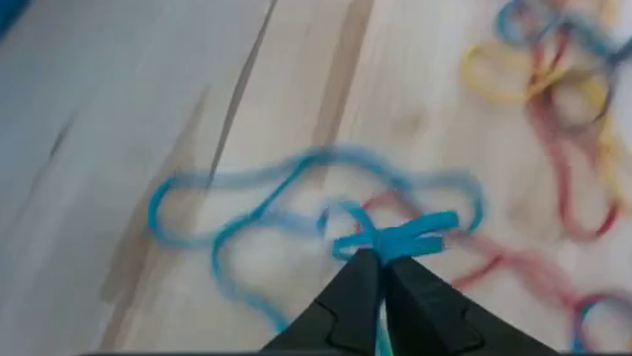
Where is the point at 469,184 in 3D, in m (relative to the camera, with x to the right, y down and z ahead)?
(0.072, 0.003, 0.189)

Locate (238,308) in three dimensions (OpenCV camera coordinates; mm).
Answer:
(-29, 49, 155)

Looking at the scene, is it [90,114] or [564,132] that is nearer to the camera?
[90,114]

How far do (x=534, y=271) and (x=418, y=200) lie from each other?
6.5cm

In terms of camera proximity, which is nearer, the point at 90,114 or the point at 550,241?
the point at 90,114

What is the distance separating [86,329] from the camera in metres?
0.14

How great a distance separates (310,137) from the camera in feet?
0.59

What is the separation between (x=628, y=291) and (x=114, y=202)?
23.7 centimetres

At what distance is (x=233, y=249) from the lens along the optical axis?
16.0 cm

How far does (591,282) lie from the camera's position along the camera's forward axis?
0.19 metres

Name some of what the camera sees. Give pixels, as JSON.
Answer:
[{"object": "blue band", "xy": [393, 237]}]

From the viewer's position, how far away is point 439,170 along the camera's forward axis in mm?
188

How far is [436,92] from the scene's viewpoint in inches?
7.82

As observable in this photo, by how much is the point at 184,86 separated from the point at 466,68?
13.5cm

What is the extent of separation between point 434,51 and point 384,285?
5.91 inches

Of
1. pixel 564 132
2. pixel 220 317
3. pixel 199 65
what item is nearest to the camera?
pixel 220 317

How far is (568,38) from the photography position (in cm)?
22.7

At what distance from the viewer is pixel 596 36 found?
232 millimetres
